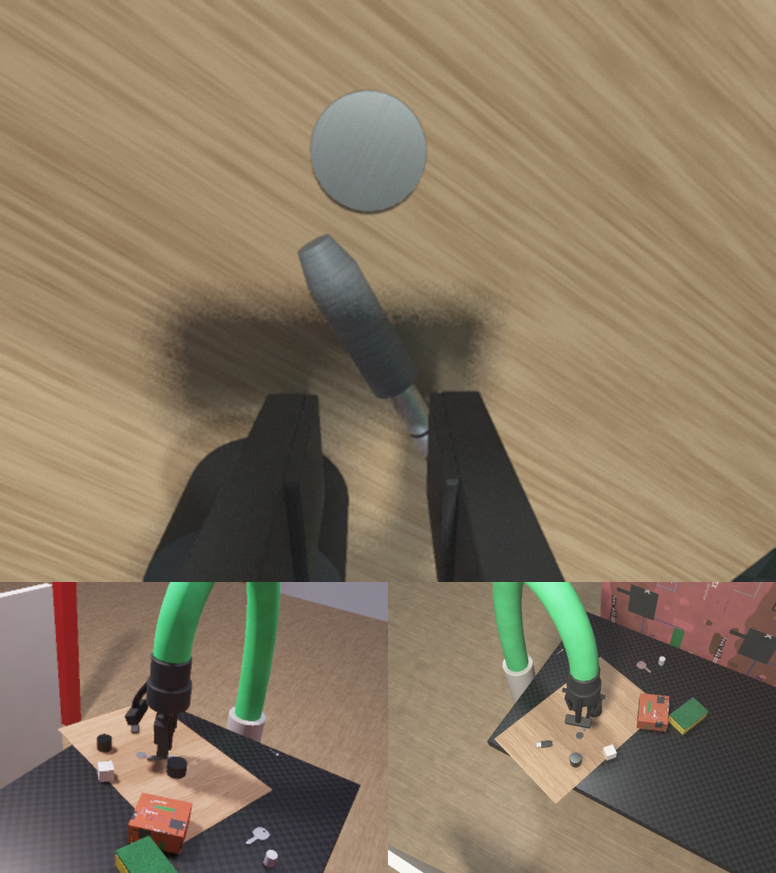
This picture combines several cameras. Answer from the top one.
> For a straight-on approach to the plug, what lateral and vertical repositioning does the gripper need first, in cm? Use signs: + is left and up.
[0.2, 1.7]
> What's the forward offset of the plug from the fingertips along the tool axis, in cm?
1.1
